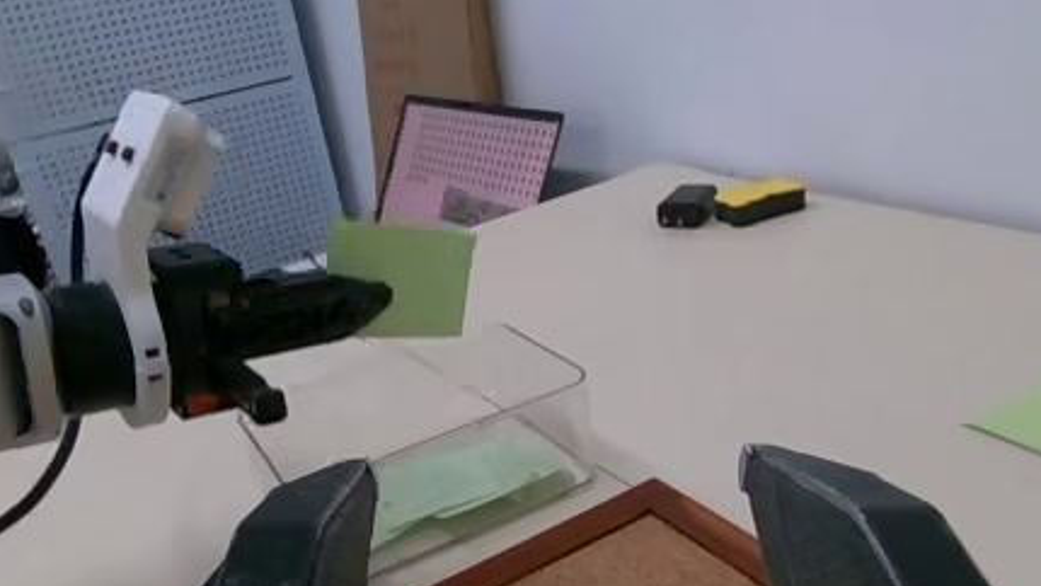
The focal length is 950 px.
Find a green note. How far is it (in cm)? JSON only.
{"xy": [424, 262], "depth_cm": 44.0}
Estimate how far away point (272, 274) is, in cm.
39.4
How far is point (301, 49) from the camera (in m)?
1.534
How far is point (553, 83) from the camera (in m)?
1.072
